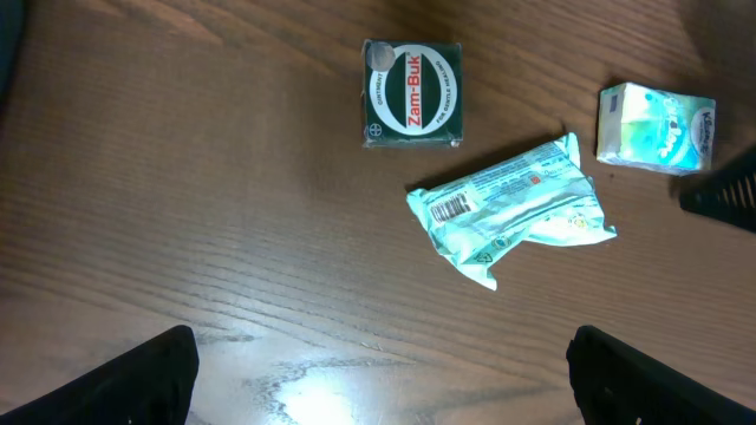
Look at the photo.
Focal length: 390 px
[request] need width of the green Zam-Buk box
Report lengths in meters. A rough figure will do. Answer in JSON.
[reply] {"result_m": 0.06}
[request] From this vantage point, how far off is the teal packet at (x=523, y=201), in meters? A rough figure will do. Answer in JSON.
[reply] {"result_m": 0.24}
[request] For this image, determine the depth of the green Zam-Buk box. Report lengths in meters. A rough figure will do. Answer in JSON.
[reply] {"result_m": 0.24}
